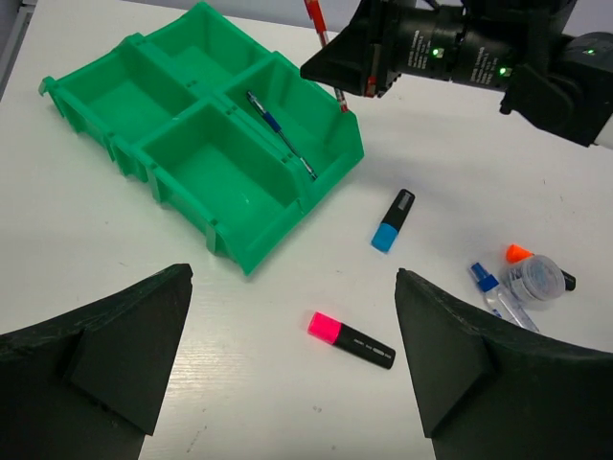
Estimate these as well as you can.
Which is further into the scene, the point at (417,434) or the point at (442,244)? the point at (442,244)
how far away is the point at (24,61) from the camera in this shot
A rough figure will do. 51 centimeters
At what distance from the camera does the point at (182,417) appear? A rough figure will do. 37 centimeters
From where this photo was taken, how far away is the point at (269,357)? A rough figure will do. 41 centimeters
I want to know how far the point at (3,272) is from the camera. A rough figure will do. 39 centimeters
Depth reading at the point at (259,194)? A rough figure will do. 49 centimeters
